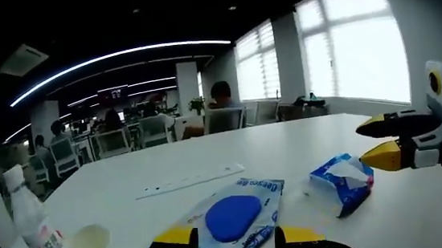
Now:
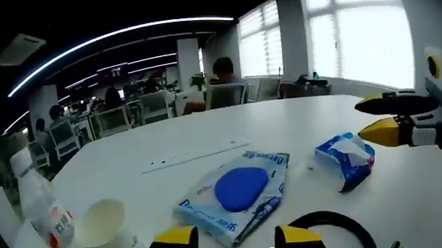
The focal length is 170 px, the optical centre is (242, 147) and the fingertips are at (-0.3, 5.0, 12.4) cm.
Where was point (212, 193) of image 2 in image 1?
[202, 223]
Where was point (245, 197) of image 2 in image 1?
[236, 227]
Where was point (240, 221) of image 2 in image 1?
out of view
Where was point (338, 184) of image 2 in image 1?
[336, 209]
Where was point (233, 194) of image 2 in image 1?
[224, 224]
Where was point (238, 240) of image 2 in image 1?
out of view
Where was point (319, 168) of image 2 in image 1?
[315, 193]
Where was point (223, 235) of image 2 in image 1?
out of view
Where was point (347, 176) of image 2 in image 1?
[345, 200]
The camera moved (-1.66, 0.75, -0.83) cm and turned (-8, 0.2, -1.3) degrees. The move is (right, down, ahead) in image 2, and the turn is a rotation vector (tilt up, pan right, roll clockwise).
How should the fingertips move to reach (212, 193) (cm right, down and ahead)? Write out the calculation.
In image 1: (202, 223)
Lens distortion: too large to triangulate
Estimated depth ≈ 26.1 cm
Right of the camera ≈ -4.8 cm
Down from the camera ≈ 7.5 cm
From the fingertips = (right, down, depth) - fingertips = (-4.8, 7.5, 26.1) - (-0.3, 5.0, 12.4) = (-4.5, 2.5, 13.7) cm
If I closed now, would that point be between the fingertips? no
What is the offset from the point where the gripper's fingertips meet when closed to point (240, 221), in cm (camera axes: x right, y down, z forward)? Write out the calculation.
In image 1: out of view, so can't triangulate
Estimated depth ≈ 20.6 cm
Right of the camera ≈ -0.3 cm
Down from the camera ≈ 9.6 cm
From the fingertips = (right, down, depth) - fingertips = (-0.3, 9.6, 20.6) - (-0.3, 5.0, 12.4) = (0.0, 4.6, 8.2) cm
If I closed now, would that point be between the fingertips? no
